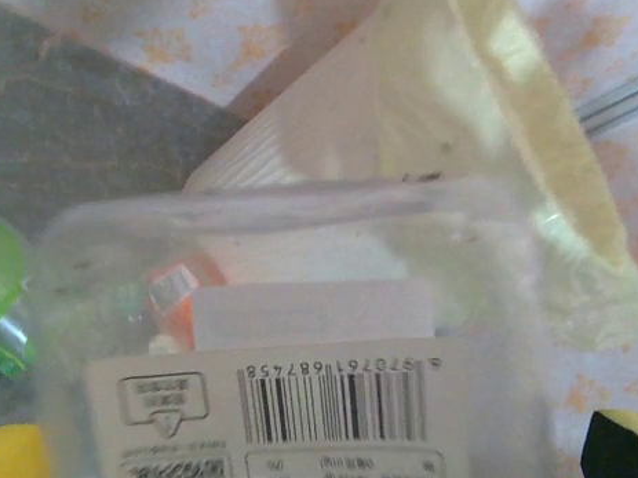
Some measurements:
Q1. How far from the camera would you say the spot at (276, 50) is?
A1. Around 21.6 inches

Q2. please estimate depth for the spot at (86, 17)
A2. Around 18.5 inches

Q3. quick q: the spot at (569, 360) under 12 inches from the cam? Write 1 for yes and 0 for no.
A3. 0

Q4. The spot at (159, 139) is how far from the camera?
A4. Around 20.2 inches

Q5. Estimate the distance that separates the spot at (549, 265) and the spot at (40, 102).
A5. Around 15.6 inches

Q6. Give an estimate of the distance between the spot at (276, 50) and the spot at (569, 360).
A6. Around 20.7 inches

